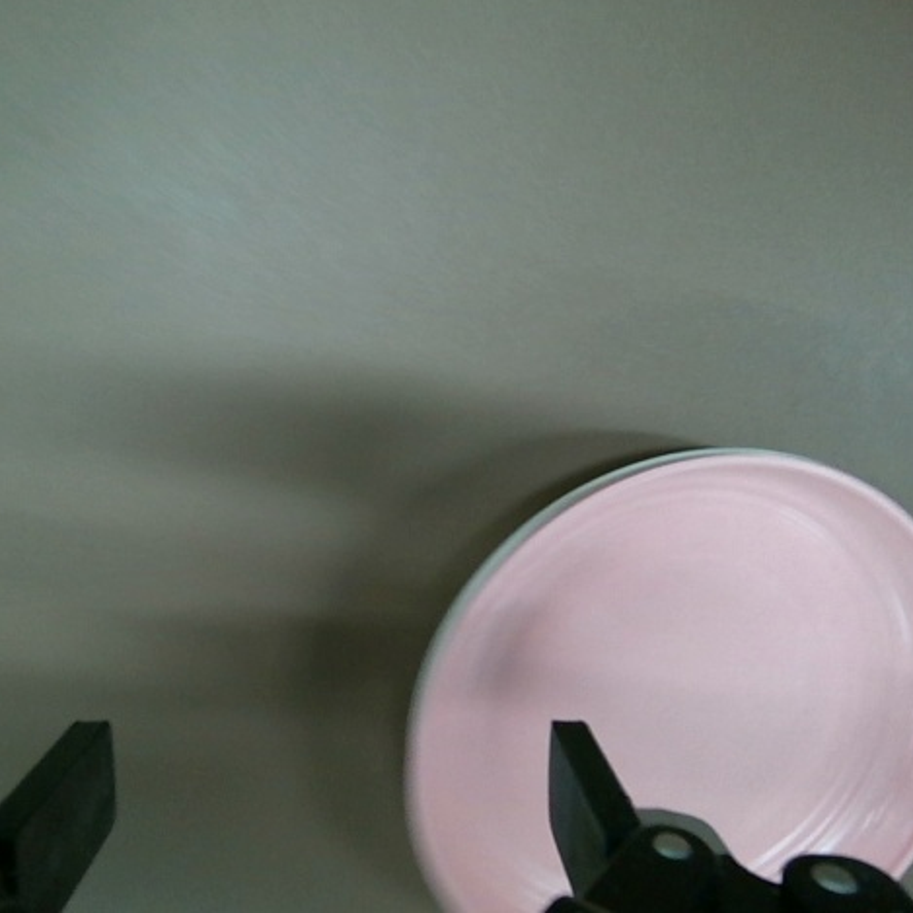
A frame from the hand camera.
lateral gap from the jaws to the beige plate seen at (569, 501): 0.071 m right.
approach-axis distance from the gripper tips to the beige plate seen at (569, 501): 0.083 m.
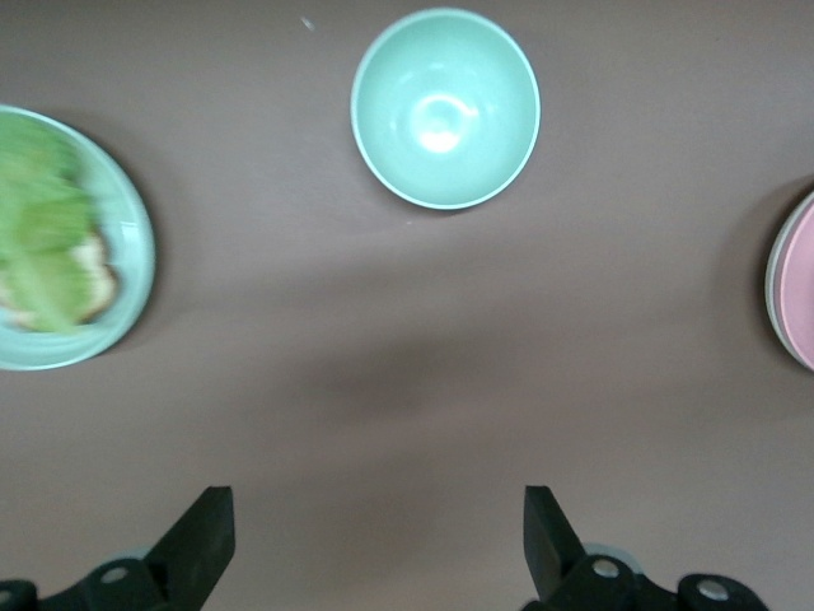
lateral gap from the jaws to the green bowl seen at (445, 108): 0.037 m right.
approach-axis distance from the gripper tips to the beige plate seen at (771, 274): 0.268 m.
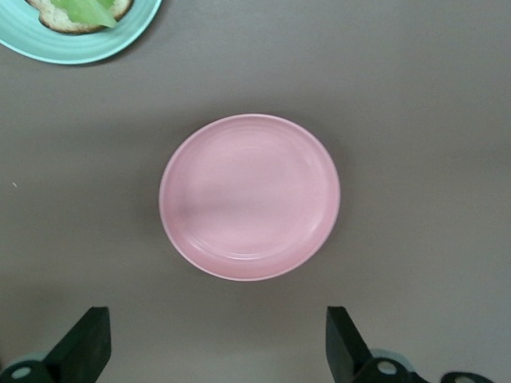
lateral gap from the jaws to the pink plate seen at (249, 196): 0.018 m right.
approach-axis distance from the gripper tips to the pink plate seen at (249, 196): 0.263 m.
